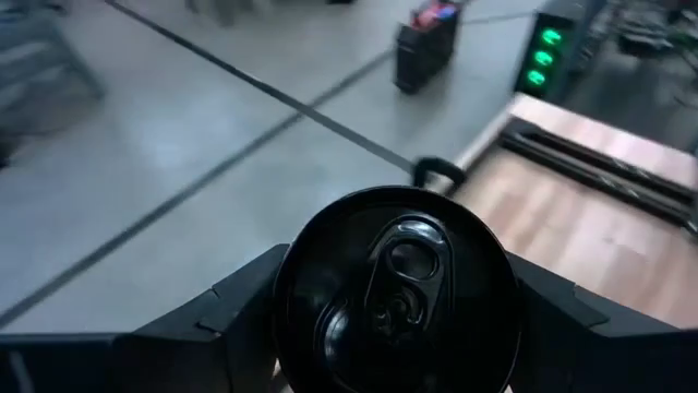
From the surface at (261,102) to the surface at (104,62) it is 5 feet.
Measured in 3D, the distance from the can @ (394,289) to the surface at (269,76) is 9 feet.
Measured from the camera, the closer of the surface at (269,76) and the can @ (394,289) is the can @ (394,289).
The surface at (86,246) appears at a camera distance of 5 feet.
